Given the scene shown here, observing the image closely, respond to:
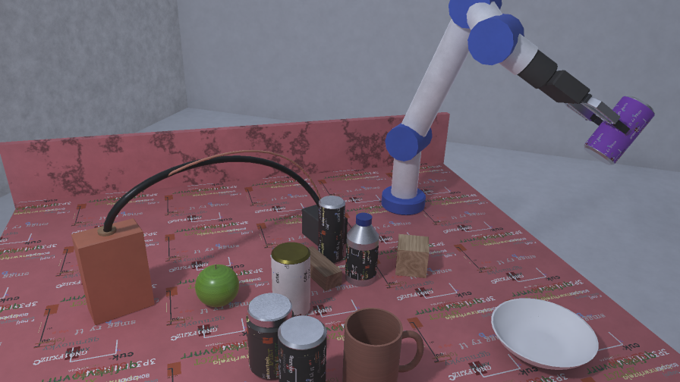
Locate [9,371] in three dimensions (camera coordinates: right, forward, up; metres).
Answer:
(-0.494, 0.772, -0.269)

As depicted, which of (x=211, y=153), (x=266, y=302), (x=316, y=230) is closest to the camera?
(x=266, y=302)

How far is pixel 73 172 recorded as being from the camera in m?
1.262

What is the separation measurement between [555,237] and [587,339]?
183.6 cm

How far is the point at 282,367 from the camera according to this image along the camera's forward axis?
69.5cm

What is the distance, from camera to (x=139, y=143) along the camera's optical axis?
127.9 cm

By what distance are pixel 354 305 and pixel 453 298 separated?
0.617 feet

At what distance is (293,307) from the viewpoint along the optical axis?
2.883 feet

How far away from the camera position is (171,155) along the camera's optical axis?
4.321 feet

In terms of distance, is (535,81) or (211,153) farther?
(211,153)

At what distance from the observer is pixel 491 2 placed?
0.986 m

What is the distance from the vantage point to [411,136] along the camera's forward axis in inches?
45.80

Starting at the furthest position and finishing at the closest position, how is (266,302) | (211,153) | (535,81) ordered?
(211,153) > (535,81) > (266,302)

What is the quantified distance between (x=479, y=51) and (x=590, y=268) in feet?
5.645

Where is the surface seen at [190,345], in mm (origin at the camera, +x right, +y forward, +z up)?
(-240, 831, -250)

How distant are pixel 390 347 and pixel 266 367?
193 mm

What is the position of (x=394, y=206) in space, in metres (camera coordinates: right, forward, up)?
(0.131, 1.245, -0.038)

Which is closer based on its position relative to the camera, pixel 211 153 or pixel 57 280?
pixel 57 280

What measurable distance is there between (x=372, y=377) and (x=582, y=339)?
1.235ft

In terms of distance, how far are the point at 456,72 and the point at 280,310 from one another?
644 millimetres

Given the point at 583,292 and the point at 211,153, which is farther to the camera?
the point at 211,153

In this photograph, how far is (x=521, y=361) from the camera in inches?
32.37

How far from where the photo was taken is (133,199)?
128.3 cm
